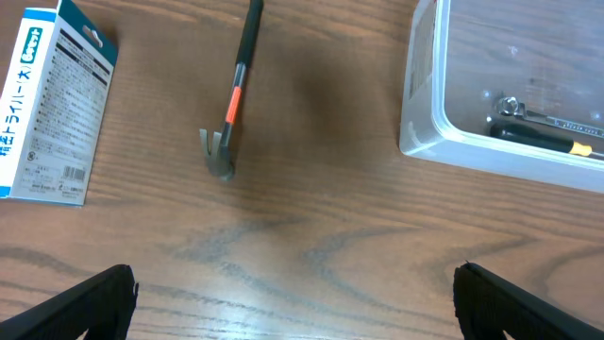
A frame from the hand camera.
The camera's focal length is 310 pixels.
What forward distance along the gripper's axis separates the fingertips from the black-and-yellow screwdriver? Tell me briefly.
Roughly 8.5 inches ahead of the tips.
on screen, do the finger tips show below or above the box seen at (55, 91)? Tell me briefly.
The finger tips appear below the box seen at (55, 91) in the 2D image.
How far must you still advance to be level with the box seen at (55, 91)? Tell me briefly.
Close to 5.9 inches.
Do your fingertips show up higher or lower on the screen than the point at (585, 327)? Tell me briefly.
In the photo, the fingertips appear higher than the point at (585, 327).
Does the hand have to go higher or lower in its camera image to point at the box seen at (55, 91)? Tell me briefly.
Nudge it up.
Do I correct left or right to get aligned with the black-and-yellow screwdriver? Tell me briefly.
The answer is right.
